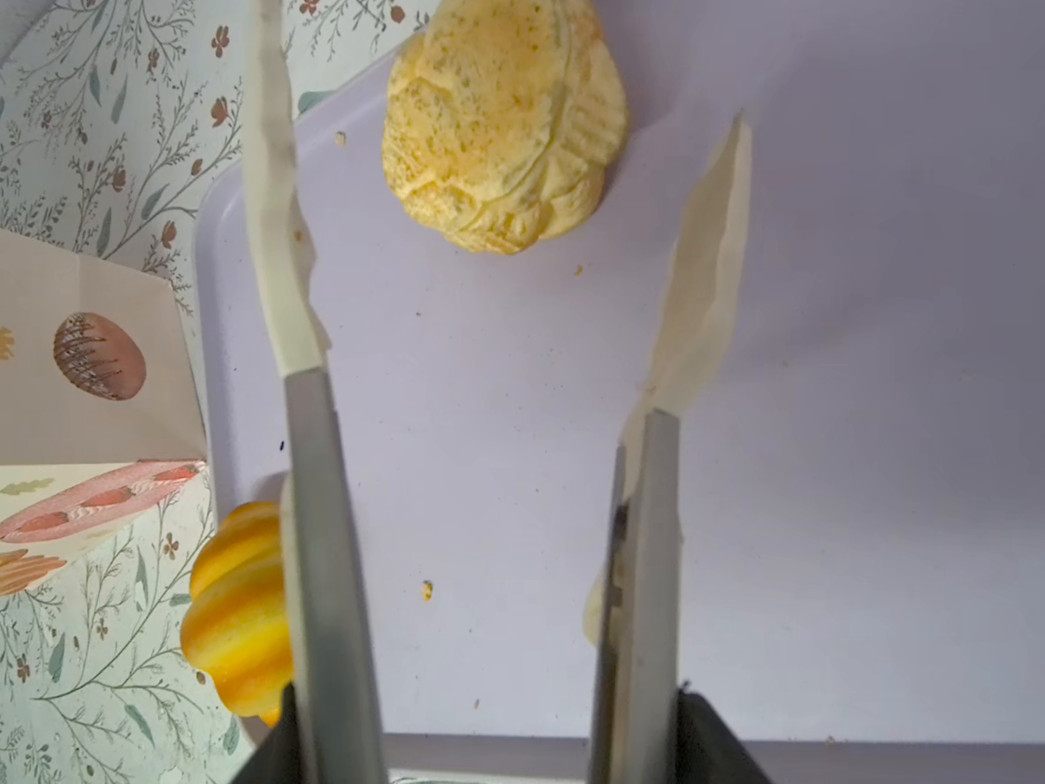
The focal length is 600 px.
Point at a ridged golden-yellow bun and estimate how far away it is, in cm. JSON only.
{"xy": [506, 99], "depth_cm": 17.2}
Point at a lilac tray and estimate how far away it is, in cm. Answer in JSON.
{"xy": [1018, 463], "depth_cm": 14.9}
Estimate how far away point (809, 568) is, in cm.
17.1
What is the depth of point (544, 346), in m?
0.219
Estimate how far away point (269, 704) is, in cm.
23.3
